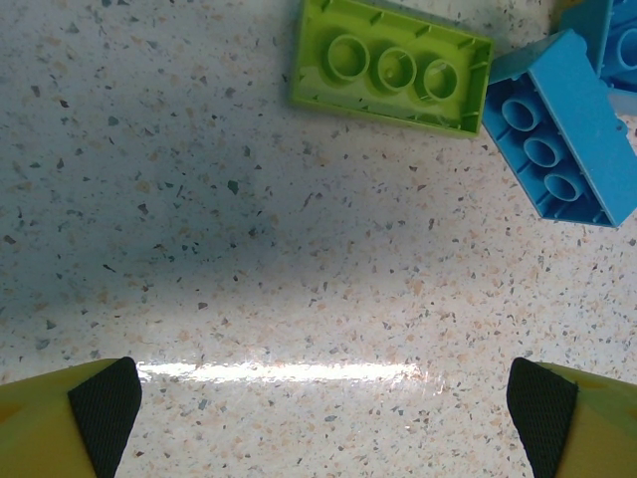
Q1. Find the depth of the lime green lego at (391, 72).
Options: 12 cm | 25 cm
A1. 12 cm

Q2. For this image, determine the depth of the spot at pixel (184, 20).
Options: 53 cm | 11 cm | 24 cm | 5 cm
A2. 11 cm

Q3. distance from camera to the spot at pixel (56, 74)?
Options: 11 cm | 5 cm
A3. 11 cm

Q4. Depth to the spot at pixel (179, 453), please.
Options: 13 cm | 137 cm | 63 cm | 29 cm
A4. 13 cm

Q5. Which one is more in the foreground, the spot at pixel (152, 121) or the spot at pixel (570, 424)?
Options: the spot at pixel (570, 424) | the spot at pixel (152, 121)
A5. the spot at pixel (570, 424)

Q6. Tell me the distance from the viewpoint to the spot at pixel (490, 356).
Options: 5 cm | 16 cm | 28 cm | 9 cm
A6. 16 cm

